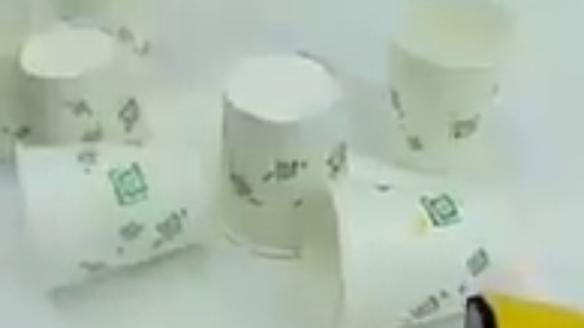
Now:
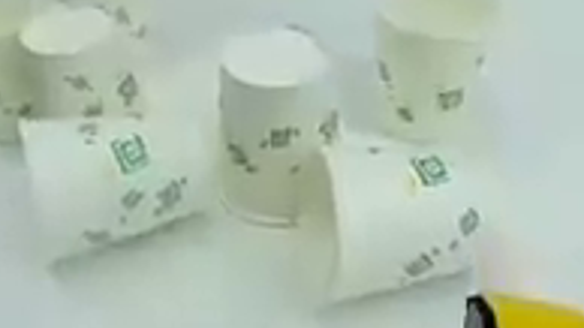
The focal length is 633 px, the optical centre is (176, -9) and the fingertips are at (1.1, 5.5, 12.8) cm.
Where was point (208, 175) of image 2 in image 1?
[209, 206]
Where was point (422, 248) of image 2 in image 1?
[430, 291]
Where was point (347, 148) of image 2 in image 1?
[354, 184]
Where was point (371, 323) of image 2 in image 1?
out of view
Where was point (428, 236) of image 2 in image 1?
[436, 277]
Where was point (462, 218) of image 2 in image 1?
[470, 258]
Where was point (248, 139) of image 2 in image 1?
[252, 171]
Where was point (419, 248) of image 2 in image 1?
[427, 290]
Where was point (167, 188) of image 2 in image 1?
[166, 220]
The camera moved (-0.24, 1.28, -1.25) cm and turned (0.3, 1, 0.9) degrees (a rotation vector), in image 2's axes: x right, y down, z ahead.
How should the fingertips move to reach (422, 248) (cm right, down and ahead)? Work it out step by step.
In image 1: (430, 291)
Lens distortion: too large to triangulate
Depth ≈ 23.6 cm
Right of the camera ≈ 10.3 cm
Down from the camera ≈ 10.8 cm
Offset = (right, down, depth) - fingertips = (10.3, 10.8, 23.6) - (1.1, 5.5, 12.8) = (9.2, 5.3, 10.8) cm
If I closed now, would that point be between the fingertips? no
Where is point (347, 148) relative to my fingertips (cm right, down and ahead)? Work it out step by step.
In image 1: (354, 184)
Lens distortion: too large to triangulate
Depth ≈ 26.1 cm
Right of the camera ≈ 7.4 cm
Down from the camera ≈ 6.8 cm
Offset = (right, down, depth) - fingertips = (7.4, 6.8, 26.1) - (1.1, 5.5, 12.8) = (6.3, 1.3, 13.3) cm
If I closed now, would that point be between the fingertips? no
